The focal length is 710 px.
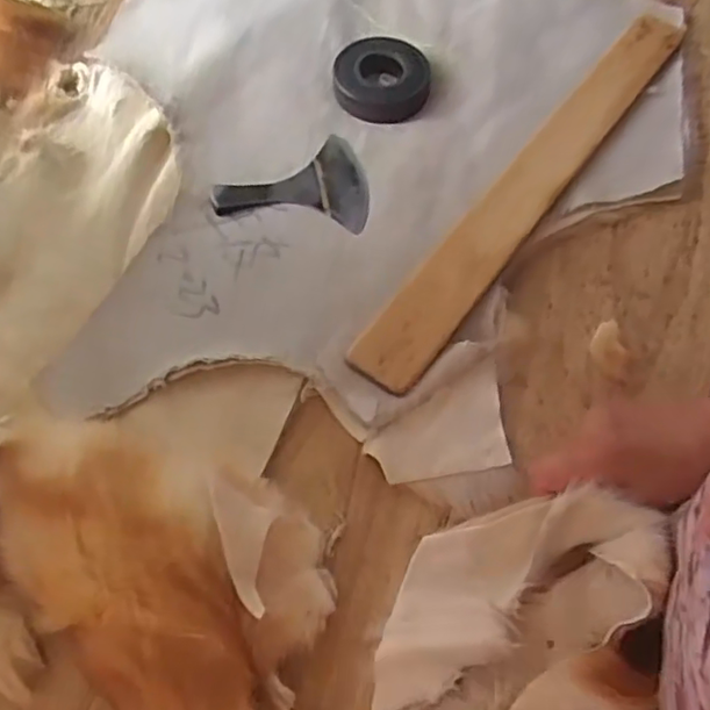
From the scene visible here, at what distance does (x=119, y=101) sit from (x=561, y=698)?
1.857ft

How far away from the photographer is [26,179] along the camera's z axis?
572 mm

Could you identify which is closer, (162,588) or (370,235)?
(162,588)

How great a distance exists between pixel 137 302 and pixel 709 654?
1.371 feet

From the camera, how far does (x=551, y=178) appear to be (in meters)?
0.610

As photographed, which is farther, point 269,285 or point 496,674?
point 269,285

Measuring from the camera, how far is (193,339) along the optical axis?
1.702 feet

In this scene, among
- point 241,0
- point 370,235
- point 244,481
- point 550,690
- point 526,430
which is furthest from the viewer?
point 241,0

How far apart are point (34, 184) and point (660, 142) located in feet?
1.751

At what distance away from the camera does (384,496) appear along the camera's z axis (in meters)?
0.484

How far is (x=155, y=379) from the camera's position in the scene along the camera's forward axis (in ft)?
1.628

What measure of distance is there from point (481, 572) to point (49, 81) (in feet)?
1.787

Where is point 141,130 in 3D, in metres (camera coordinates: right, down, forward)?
(-0.183, -0.192, 0.614)

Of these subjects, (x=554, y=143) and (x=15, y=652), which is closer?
(x=15, y=652)

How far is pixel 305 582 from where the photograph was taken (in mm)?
453

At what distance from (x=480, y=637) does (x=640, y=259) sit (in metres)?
0.338

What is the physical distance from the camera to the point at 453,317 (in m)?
0.533

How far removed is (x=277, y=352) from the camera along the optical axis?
52.4 centimetres

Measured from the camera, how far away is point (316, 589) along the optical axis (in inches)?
17.83

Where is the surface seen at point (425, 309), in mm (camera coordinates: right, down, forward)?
(54, -34, 536)

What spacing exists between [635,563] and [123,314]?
14.82 inches

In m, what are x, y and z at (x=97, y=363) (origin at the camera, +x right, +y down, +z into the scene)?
(-0.178, 0.006, 0.494)

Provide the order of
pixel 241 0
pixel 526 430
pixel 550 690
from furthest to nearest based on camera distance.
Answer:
pixel 241 0 → pixel 526 430 → pixel 550 690
